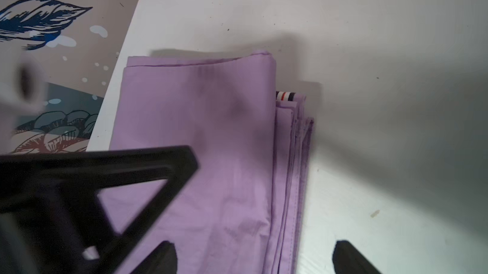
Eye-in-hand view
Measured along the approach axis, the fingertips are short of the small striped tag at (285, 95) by 4.6 inches.
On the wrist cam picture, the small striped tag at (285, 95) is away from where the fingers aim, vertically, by 1.4 inches up.
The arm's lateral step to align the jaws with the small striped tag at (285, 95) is 1.1 inches to the right.
